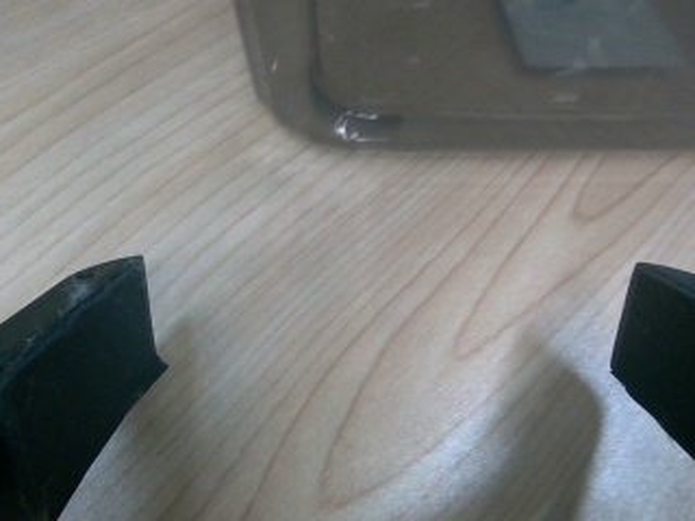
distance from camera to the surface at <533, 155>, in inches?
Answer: 5.2
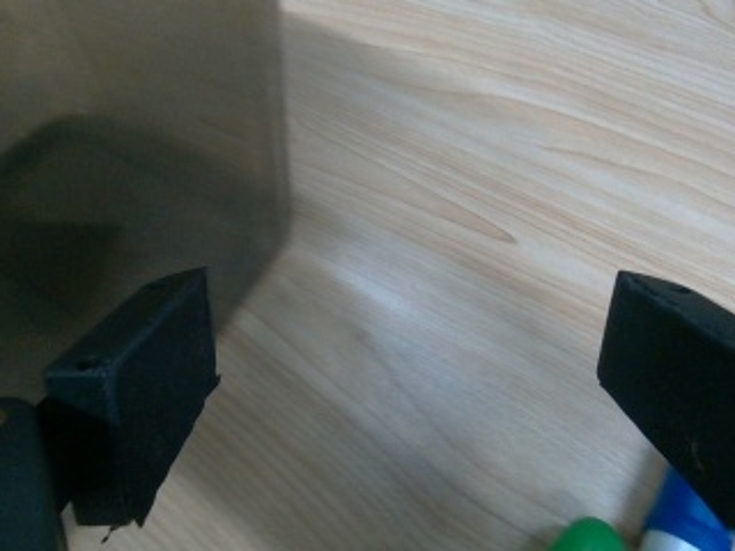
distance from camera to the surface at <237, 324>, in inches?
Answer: 6.1
